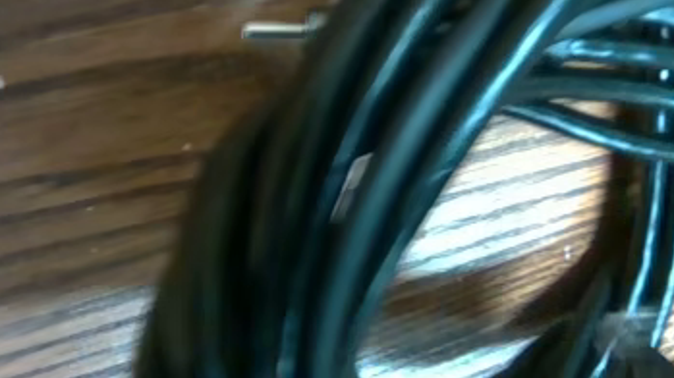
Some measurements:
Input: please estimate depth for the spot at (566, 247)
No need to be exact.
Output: 0.13 m
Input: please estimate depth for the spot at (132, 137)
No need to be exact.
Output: 0.10 m
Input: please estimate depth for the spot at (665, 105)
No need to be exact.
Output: 0.09 m
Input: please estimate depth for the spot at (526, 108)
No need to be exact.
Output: 0.09 m
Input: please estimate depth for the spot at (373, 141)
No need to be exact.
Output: 0.07 m
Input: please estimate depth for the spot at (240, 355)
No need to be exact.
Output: 0.08 m
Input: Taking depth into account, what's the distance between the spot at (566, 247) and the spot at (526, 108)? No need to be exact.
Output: 0.05 m
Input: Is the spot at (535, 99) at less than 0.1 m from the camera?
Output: Yes
